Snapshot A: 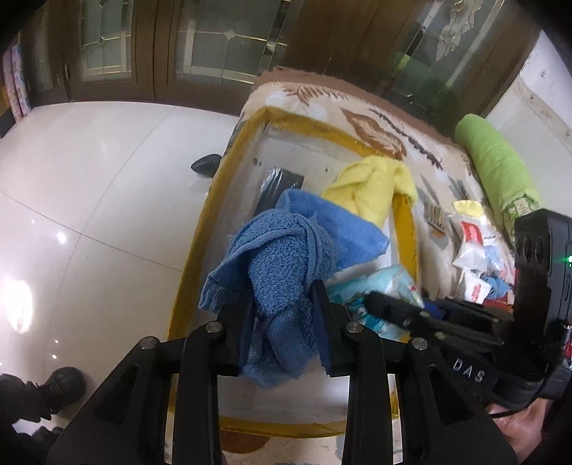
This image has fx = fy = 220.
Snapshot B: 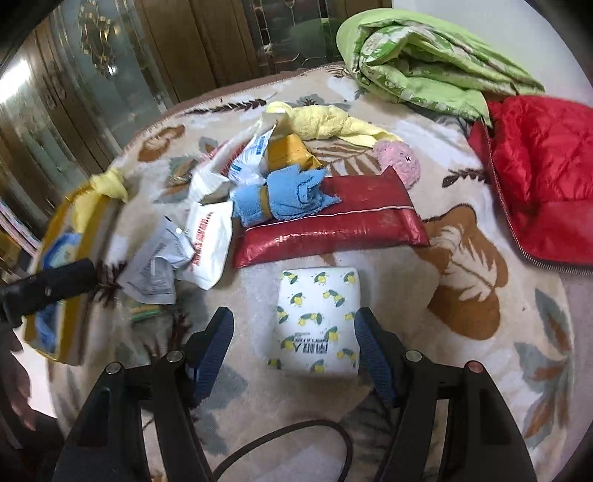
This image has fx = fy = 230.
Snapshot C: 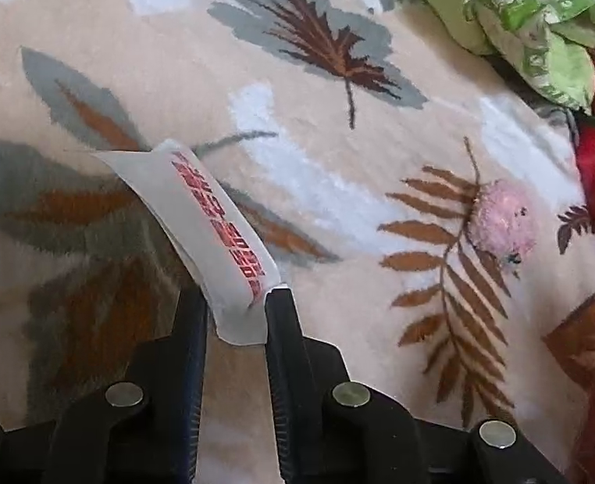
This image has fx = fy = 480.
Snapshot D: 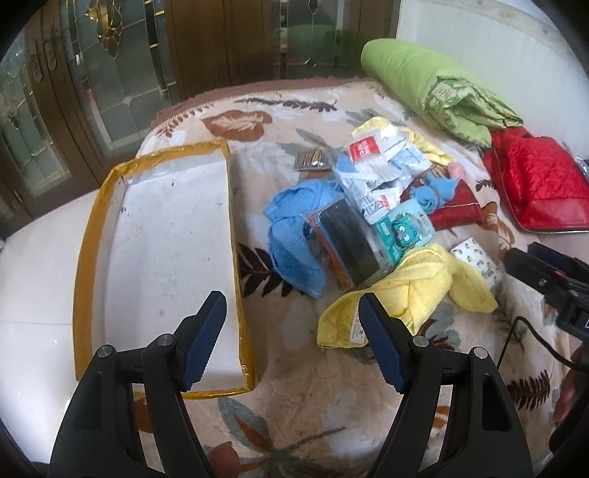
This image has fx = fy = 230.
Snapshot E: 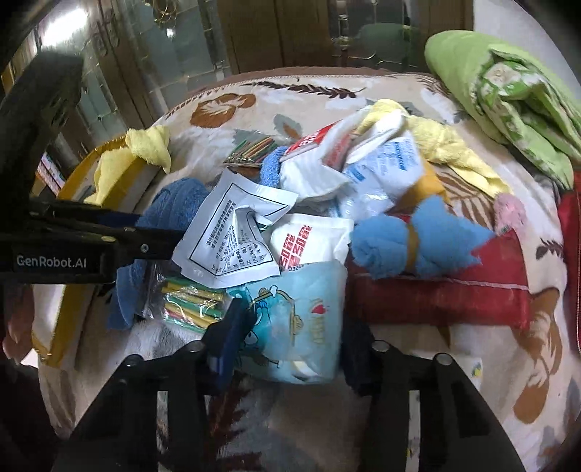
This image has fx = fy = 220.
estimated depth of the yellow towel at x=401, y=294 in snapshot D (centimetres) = 18.6
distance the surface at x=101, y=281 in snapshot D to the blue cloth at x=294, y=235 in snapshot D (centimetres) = 23.1
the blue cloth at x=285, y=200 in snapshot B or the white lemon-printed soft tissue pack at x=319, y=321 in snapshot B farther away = blue cloth
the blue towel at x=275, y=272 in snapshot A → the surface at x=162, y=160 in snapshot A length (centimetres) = 83.6
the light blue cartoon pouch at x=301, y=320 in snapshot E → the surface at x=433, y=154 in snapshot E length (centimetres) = 20.8
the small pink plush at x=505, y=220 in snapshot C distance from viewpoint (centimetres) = 25.4
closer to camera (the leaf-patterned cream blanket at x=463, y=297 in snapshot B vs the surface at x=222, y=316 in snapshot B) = surface at x=222, y=316 in snapshot B
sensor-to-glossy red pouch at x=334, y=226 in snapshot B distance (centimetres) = 17.4
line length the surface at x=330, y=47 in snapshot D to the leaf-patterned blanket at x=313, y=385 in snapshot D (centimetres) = 113.2
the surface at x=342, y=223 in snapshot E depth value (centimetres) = 12.7
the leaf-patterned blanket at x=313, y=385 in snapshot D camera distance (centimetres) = 16.3
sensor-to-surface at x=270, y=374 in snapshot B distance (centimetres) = 14.2
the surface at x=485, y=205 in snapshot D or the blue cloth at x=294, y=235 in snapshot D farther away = surface at x=485, y=205 in snapshot D
